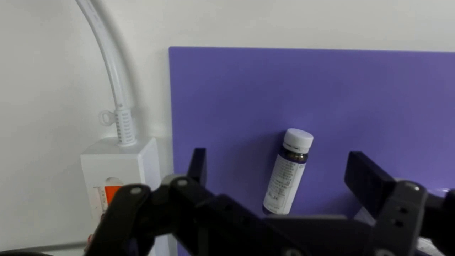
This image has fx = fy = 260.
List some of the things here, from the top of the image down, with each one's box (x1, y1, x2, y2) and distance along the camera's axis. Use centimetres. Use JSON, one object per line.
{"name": "purple mat", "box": [169, 47, 455, 216], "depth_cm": 21.7}
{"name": "small brown glass bottle", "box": [262, 128, 314, 215], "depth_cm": 20.9}

